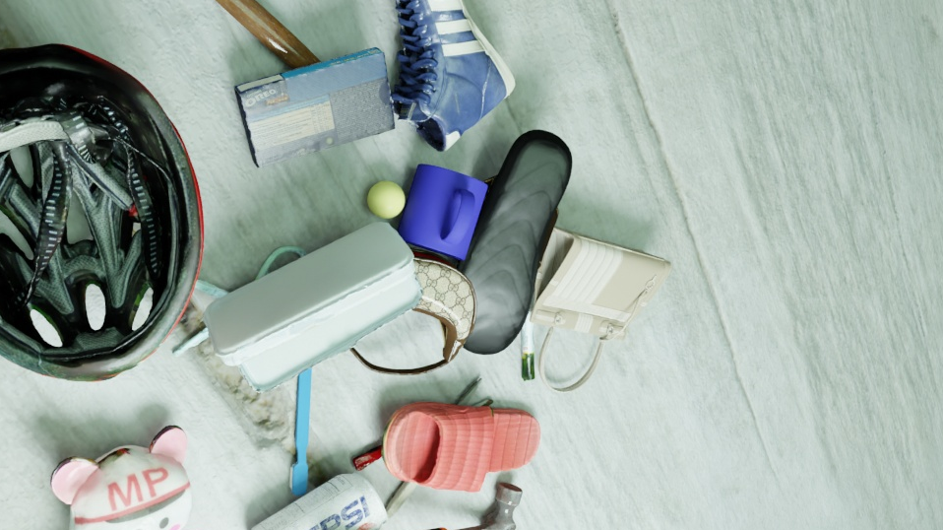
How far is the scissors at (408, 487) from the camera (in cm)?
106.3
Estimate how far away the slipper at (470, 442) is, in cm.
105.8
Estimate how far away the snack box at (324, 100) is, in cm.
88.9
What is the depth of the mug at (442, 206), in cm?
96.1
